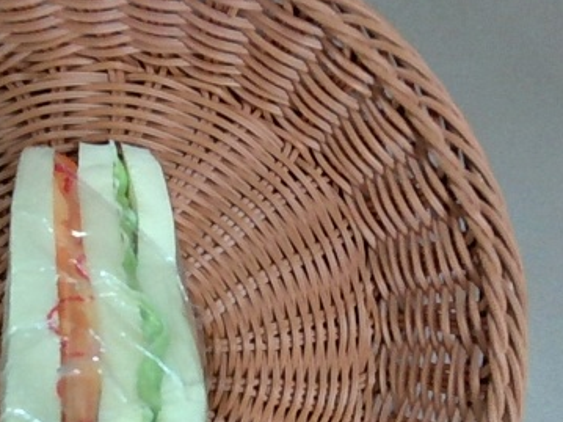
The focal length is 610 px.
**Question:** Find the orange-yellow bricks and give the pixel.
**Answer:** No orange-yellow bricks in view, so I can't say.

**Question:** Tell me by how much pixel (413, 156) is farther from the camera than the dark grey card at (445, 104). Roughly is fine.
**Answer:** I can't find the dark grey card in this picture.

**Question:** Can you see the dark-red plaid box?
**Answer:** no

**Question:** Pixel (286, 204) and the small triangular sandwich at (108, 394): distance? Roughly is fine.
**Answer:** Roughly 0.12 m in a straight line.

